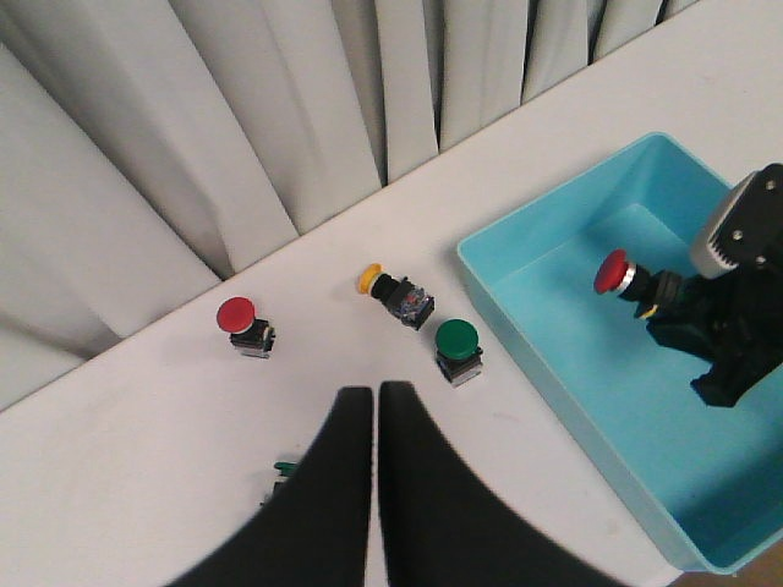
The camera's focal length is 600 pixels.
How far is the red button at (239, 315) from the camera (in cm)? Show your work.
Physical span ≈ 3.7 cm
Edge pixels: (217, 315), (255, 315)
Apparent span = 255 - 217 = 38 px
Depth = focal length * physical span / apparent span = 600 * 3.7 / 38 = 58.4 cm
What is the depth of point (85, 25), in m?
0.392
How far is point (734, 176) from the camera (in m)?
0.655
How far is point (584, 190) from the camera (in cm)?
58.2
